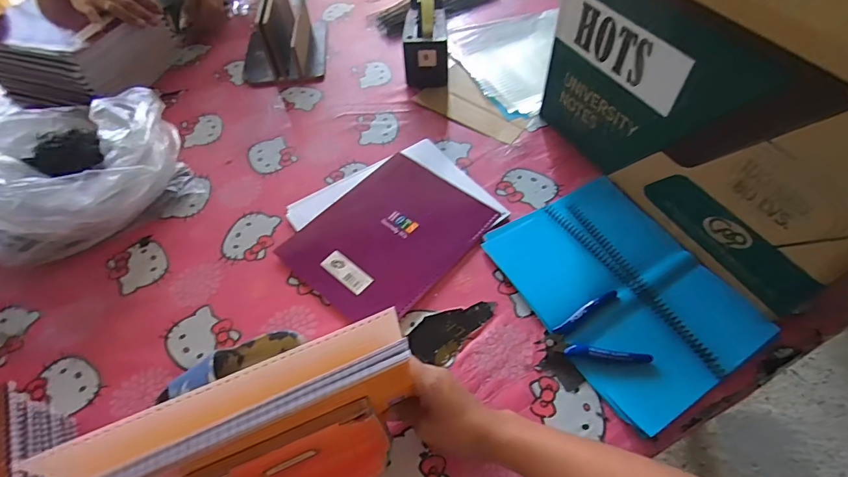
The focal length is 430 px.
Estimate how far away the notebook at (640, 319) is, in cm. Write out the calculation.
Edges: (556, 201), (713, 388)
True span ≈ 30.3 cm
Span in pixels = √((713 - 556)² + (388 - 201)²) = 244 px
Distance = focal length × true span / span in pixels = 430 × 30.3 / 244 = 53.4 cm
